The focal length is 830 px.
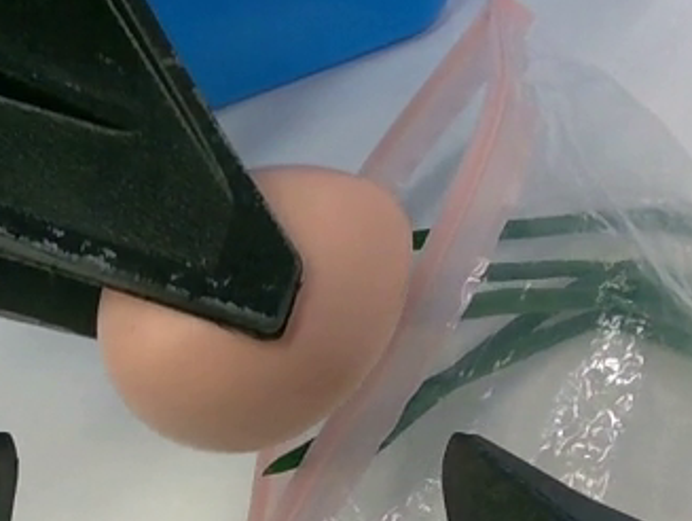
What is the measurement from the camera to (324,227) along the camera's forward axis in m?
0.13

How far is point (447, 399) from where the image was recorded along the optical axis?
0.28 meters

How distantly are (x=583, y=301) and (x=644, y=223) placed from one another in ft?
0.13

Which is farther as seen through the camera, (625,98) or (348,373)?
(625,98)

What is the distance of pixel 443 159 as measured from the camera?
0.34 m

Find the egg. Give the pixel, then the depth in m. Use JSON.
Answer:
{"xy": [259, 390], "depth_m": 0.128}

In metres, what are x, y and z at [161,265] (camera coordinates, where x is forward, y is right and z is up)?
(0.119, -0.027, -0.001)

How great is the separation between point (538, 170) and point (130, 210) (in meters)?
0.24

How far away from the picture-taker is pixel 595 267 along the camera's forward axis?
305 mm

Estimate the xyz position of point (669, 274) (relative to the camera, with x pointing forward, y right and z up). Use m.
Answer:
(0.298, 0.109, -0.005)

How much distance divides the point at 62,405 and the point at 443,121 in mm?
187

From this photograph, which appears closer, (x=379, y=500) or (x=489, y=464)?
(x=489, y=464)

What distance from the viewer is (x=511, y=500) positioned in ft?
0.38

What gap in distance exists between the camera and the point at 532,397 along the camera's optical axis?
28.0 centimetres

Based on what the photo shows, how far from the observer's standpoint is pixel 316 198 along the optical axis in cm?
13.6

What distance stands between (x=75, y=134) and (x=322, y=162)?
23.5 centimetres

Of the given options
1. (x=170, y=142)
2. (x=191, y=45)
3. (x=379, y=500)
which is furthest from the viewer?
(x=191, y=45)

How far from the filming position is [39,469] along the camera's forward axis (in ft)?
0.96

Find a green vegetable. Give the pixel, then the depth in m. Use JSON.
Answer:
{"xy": [566, 284], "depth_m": 0.302}
